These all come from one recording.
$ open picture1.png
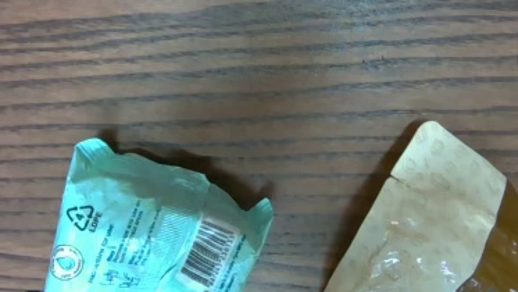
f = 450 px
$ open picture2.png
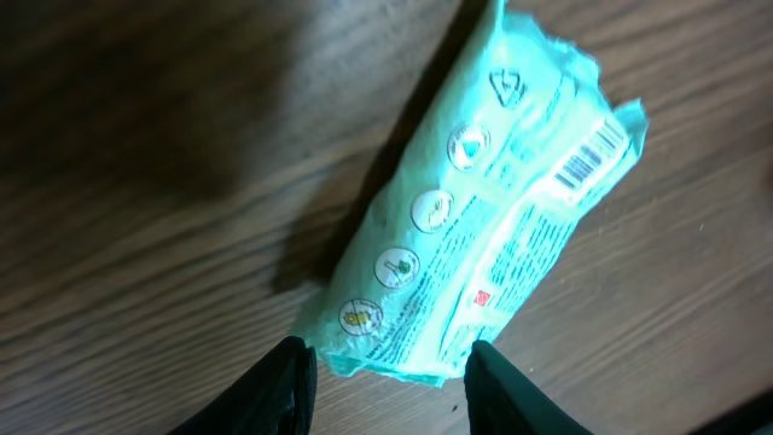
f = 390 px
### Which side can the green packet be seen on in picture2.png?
Right

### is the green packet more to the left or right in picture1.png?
Left

